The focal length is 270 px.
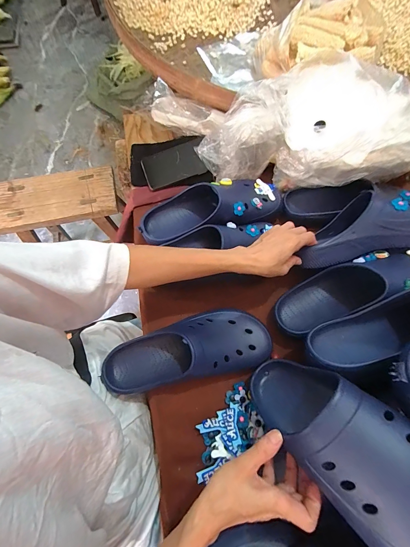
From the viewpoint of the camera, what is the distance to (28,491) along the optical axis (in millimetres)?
206

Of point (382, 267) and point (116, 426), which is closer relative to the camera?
point (116, 426)

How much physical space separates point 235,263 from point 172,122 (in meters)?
0.39

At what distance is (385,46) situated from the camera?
2.381 ft

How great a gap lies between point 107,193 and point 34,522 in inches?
28.84

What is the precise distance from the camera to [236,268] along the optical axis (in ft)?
1.34

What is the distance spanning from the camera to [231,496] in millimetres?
286

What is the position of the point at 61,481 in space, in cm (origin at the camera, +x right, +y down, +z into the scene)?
(-14.2, 20.5, 26.2)

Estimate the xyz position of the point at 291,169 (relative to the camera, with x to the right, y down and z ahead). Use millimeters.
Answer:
(179, -216, 551)

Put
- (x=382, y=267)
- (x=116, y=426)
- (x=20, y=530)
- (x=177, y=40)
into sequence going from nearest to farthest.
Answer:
(x=20, y=530)
(x=116, y=426)
(x=382, y=267)
(x=177, y=40)

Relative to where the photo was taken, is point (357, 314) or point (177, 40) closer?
point (357, 314)

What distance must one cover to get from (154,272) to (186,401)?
234mm

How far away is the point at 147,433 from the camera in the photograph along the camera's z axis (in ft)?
1.53

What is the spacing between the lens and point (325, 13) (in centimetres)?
55.0

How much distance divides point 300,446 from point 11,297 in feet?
1.07

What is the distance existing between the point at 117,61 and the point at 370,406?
1.91 metres

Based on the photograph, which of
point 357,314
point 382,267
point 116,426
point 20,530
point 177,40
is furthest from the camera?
point 177,40

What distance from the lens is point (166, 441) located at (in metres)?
0.44

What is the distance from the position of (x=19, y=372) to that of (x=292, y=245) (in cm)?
37.1

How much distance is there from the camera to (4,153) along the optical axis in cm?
153.7

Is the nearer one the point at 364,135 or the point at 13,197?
the point at 364,135

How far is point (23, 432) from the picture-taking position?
208 millimetres

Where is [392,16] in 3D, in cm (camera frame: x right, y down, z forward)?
(54.3, -74.3, 77.0)
